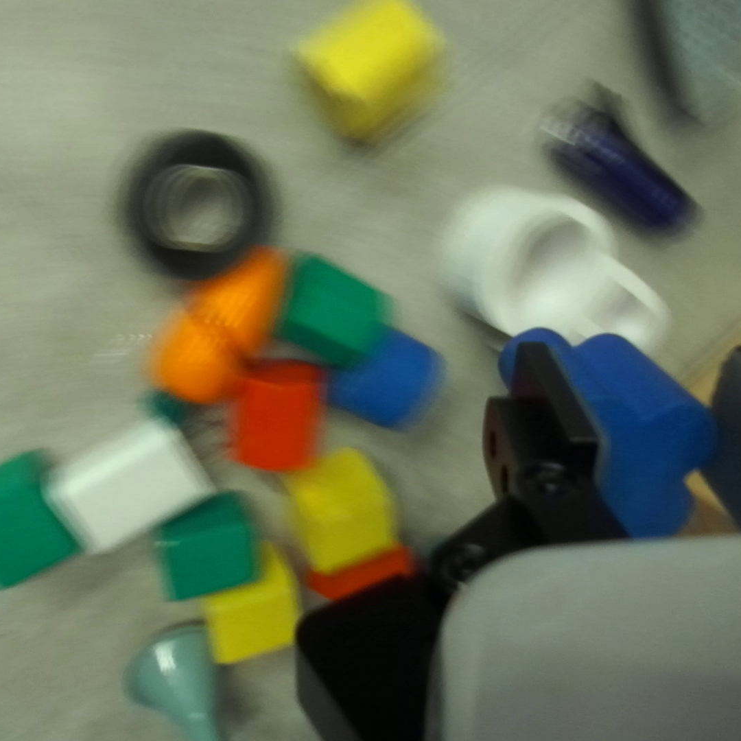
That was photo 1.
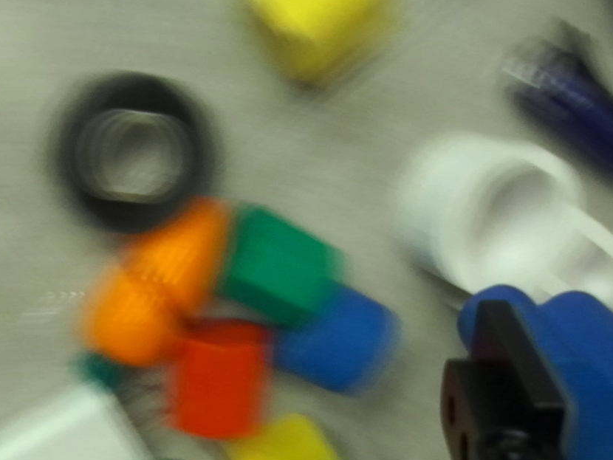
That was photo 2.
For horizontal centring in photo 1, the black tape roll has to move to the right.
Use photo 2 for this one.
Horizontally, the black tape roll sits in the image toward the left.
